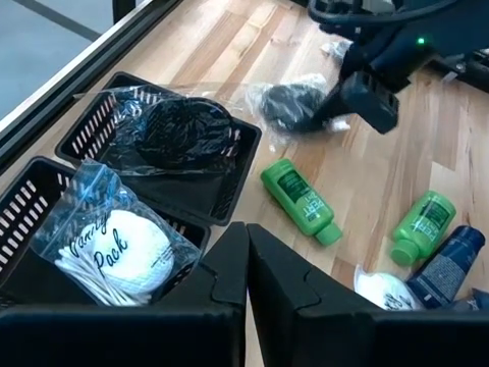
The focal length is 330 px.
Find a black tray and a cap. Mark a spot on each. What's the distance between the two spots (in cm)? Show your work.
Black tray: pixel (202, 195), depth: about 33.1 cm
Cap: pixel (405, 253), depth: about 32.6 cm
Offset across the image: about 21.1 cm
Depth offset = 33.1 - 32.6 = 0.5 cm
Straight-line distance = sqrt(offset across the image^2 + depth offset^2) = sqrt(21.1^2 + 0.5^2) = 21.1 cm
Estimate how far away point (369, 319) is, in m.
0.036
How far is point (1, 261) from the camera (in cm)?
25.4
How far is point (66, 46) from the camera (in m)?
1.627
